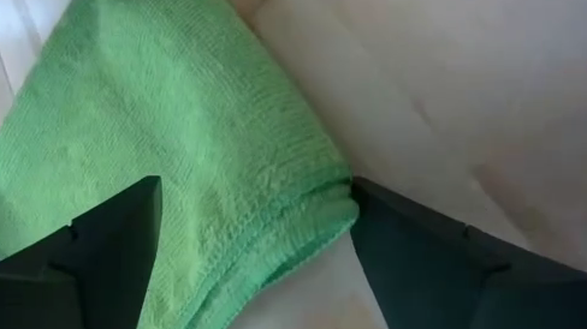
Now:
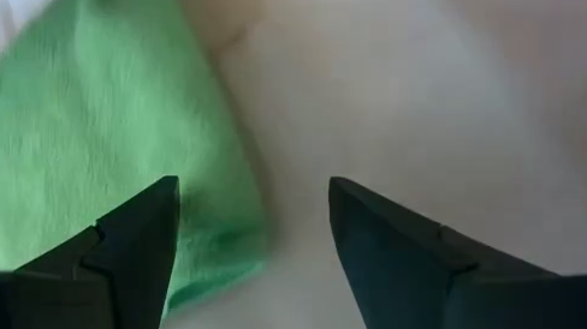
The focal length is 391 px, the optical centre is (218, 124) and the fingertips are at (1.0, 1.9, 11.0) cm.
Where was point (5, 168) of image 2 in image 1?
[55, 179]
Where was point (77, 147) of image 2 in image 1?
[122, 143]
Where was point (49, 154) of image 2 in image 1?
[95, 156]
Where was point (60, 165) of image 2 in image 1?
[108, 164]
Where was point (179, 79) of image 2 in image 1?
[215, 46]
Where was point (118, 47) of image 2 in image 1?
[145, 30]
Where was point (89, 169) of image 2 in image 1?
[138, 162]
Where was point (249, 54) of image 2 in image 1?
[284, 7]
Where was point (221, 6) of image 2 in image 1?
out of view
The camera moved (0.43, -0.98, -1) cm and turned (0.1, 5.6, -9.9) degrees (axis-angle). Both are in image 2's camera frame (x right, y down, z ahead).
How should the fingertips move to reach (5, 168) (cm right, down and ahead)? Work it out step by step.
Match in image 1: (55, 179)
Lens distortion: small
Without the rotation = (55, 179) rotated by (-0.1, -5.6, 9.9) degrees = (1, 149)
Disparity in y = 149 - 168 = -19 px
Pixels from centre = 149 - 124 = 25 px
Depth = (focal length · move down - pixels from centre · move ahead) / disparity = (391 · (-0.98) - 25 · (-1)) / (-19) = (-383.18 - (-25)) / (-19) = -358.18 / (-19) = 18.9 cm
Right of the camera = (x - centre x) · depth / focal length = (5 - 218) · 18.9 / 391 = -10.3 cm
Down from the camera = (y - centre y) · depth / focal length = (168 - 124) · 18.9 / 391 = 2.1 cm
Offset = (right, down, depth) - fingertips = (-10.3, 2.1, 18.9) - (1.0, 1.9, 11.0) = (-11.3, 0.2, 7.9) cm
Between the fingers? no
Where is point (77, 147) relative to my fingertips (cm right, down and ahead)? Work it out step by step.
Match in image 1: (122, 143)
Lens distortion: small
Without the rotation = (122, 143) rotated by (-0.1, -5.6, 9.9) degrees = (79, 124)
Disparity in y = 124 - 147 = -23 px
Pixels from centre = 124 - 124 = 0 px
Depth = (focal length · move down - pixels from centre · move ahead) / disparity = (391 · (-0.98) - 0 · (-1)) / (-23) = (-383.18 - 0) / (-23) = -383.18 / (-23) = 16.7 cm
Right of the camera = (x - centre x) · depth / focal length = (77 - 218) · 16.7 / 391 = -6.0 cm
Down from the camera = (y - centre y) · depth / focal length = (147 - 124) · 16.7 / 391 = 1.0 cm
Offset = (right, down, depth) - fingertips = (-6.0, 1.0, 16.7) - (1.0, 1.9, 11.0) = (-7.0, -0.9, 5.7) cm
Between the fingers? no
